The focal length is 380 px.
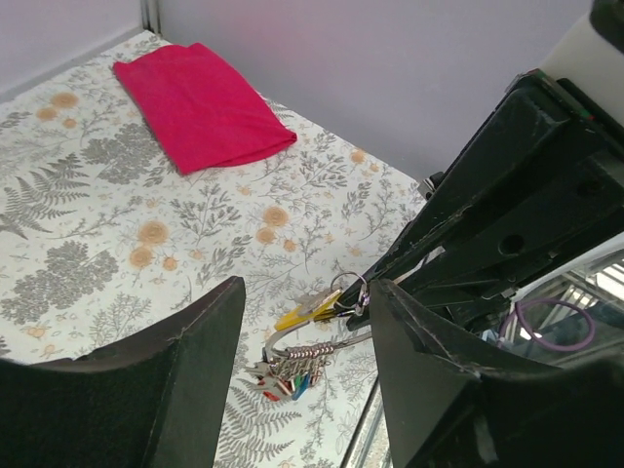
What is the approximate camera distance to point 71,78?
0.651 meters

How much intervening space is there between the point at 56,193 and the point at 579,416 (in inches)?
24.91

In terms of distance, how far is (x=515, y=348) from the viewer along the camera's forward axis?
1.874 feet

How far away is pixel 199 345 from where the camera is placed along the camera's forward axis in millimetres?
90

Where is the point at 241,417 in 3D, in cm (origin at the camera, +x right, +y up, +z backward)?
(-8.5, -20.7, -43.7)

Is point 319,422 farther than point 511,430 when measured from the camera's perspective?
Yes

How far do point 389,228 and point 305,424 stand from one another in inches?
13.44

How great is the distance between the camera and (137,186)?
0.568m

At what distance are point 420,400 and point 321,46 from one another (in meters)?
0.720

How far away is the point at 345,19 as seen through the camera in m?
0.638

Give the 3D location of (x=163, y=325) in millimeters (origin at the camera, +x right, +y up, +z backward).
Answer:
(-38, -21, -94)

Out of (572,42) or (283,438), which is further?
(283,438)

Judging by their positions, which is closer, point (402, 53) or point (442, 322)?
point (442, 322)

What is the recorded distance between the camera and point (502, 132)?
0.146 meters

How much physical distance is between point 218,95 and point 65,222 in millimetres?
343

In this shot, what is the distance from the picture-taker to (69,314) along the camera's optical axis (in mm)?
450

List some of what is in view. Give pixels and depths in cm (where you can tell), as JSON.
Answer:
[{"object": "yellow-headed key", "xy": [305, 311]}, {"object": "red cloth", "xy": [200, 107], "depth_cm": 66.4}]

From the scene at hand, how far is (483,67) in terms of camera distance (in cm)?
59.9
